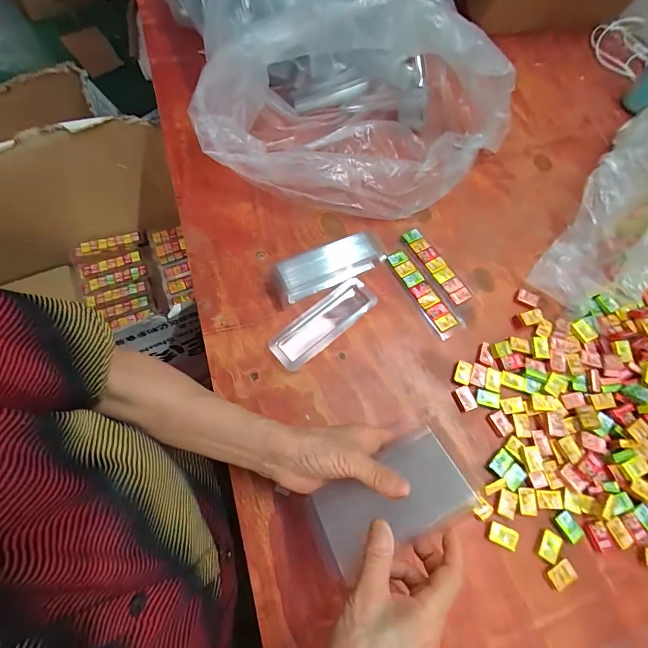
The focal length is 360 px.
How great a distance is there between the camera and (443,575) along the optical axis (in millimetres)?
248

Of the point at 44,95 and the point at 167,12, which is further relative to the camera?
the point at 44,95

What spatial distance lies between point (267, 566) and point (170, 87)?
2.566 feet

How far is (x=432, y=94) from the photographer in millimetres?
570

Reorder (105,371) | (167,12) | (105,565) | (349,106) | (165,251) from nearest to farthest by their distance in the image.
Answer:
(105,565)
(105,371)
(349,106)
(167,12)
(165,251)

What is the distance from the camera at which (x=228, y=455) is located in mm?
306

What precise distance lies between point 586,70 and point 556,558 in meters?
0.81

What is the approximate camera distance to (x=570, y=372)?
40.9 centimetres

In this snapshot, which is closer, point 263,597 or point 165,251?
point 263,597

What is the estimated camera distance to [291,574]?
0.33 meters

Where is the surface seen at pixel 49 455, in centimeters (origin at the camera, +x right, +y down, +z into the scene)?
(-16.4, 7.9, 21.5)

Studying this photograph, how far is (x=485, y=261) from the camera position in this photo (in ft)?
1.60

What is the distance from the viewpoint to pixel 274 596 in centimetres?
32.3

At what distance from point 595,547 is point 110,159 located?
0.92 m

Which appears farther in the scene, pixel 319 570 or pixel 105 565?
pixel 319 570

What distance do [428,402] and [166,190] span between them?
0.68m

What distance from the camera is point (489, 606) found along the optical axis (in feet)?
1.08

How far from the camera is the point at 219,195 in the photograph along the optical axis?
19.39 inches

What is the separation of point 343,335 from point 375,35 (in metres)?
0.38

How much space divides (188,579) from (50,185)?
0.76m

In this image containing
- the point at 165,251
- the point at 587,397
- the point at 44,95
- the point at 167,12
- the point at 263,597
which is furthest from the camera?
the point at 44,95

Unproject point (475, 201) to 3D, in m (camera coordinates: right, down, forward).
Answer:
(0.219, -0.177, 0.519)

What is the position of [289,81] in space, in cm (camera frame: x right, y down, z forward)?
(-5.3, -37.2, 55.2)
